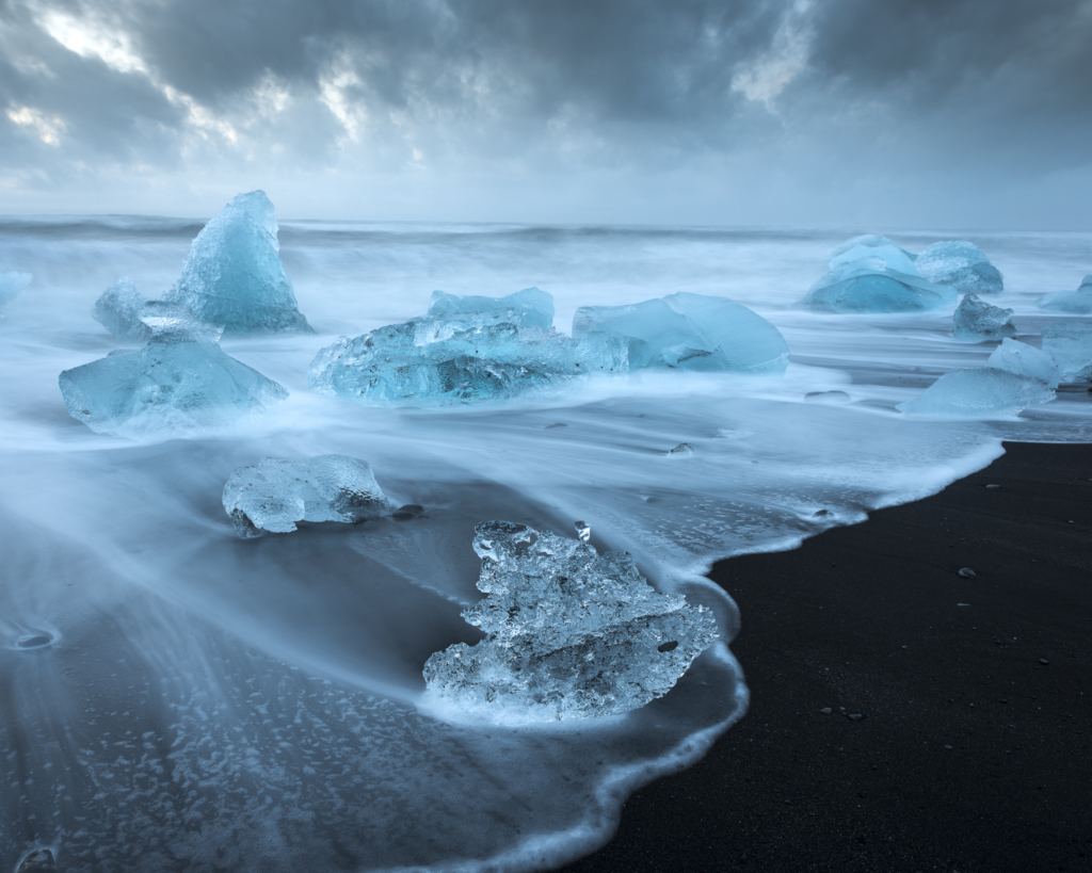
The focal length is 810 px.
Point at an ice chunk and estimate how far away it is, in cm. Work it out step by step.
Position in the image: (458, 362)
Opposite edges: (309, 371), (624, 354)
Size in the image = √((624 − 309)² + (371 − 354)²) = 315 px
Actual size ≈ 190.0 cm
Distance from the camera = focal length × actual size ÷ size in the image = 810 × 190.0 ÷ 315 = 488.6 cm
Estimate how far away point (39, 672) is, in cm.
210.5
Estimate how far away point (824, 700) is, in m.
1.994
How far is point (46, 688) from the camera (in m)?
2.055
